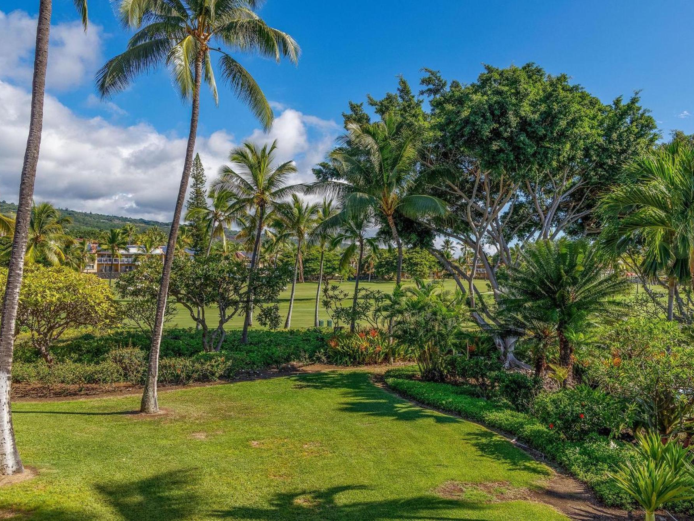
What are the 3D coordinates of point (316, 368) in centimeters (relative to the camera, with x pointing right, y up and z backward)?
(-119, -423, -1655)

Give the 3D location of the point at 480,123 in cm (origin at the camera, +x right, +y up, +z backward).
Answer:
(461, 472, -1441)

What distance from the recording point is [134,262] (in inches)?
656

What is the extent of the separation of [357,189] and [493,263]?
13753 mm

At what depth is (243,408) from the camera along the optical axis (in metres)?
10.9

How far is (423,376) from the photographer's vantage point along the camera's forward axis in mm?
14923

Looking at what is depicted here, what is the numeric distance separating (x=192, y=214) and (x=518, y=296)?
2183cm

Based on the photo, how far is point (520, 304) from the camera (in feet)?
41.3

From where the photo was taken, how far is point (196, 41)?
9.93m

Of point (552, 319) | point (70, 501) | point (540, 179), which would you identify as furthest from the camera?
point (540, 179)

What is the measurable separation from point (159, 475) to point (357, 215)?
41.4 ft

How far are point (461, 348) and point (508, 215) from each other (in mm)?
7101

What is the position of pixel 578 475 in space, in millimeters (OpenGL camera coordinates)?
(4053, -3763, -7264)

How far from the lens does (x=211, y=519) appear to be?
548 centimetres

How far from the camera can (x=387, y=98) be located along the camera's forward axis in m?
21.8

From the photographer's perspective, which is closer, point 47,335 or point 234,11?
point 234,11

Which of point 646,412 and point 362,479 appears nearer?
point 362,479

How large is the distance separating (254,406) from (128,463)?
4.15 metres

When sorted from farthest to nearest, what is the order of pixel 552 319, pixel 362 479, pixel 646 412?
pixel 552 319 → pixel 646 412 → pixel 362 479

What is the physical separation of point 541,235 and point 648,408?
10.1m

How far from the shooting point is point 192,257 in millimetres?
17933

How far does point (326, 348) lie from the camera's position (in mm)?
18139
